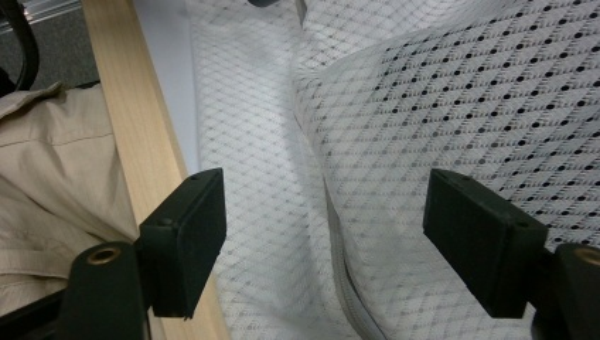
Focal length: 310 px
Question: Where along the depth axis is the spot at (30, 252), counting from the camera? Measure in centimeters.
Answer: 17.6 cm or so.

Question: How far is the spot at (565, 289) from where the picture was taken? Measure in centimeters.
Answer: The depth is 5.7 cm.

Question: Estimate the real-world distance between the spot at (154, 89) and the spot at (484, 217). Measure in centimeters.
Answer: Around 21.2 cm.

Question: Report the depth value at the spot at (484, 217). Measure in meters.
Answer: 0.076 m from the camera.

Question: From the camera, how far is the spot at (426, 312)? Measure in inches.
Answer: Close to 5.8 in.

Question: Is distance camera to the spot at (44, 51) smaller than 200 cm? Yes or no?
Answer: yes

